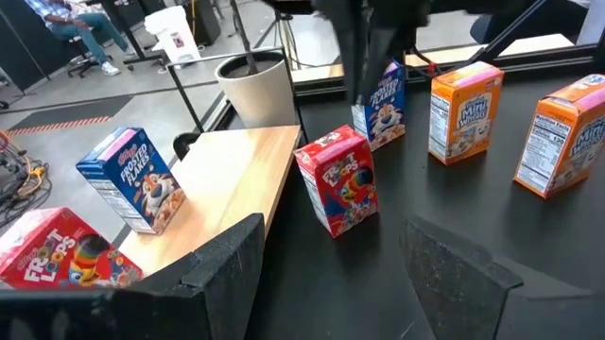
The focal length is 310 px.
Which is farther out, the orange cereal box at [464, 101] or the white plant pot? The white plant pot.
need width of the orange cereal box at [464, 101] 8.6 cm.
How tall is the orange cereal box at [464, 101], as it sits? 12.2 cm.
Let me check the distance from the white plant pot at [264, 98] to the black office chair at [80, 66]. 529.4 cm.
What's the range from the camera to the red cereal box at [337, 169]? 33.1 cm.
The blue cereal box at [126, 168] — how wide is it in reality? 7.9 cm.
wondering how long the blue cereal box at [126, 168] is 12.7 cm.
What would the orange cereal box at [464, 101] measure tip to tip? 12.7 cm.
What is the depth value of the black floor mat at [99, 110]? 326.5 cm.
